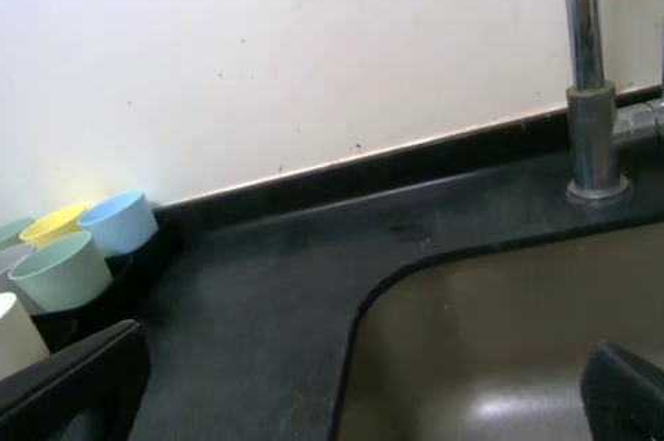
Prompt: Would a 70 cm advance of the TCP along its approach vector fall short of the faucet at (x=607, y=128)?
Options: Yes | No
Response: No

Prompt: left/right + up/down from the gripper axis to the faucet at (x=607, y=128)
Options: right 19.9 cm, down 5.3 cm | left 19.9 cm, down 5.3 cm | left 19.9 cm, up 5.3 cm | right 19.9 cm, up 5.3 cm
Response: right 19.9 cm, down 5.3 cm

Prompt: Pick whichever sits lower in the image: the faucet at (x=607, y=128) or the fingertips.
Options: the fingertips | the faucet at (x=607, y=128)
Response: the fingertips

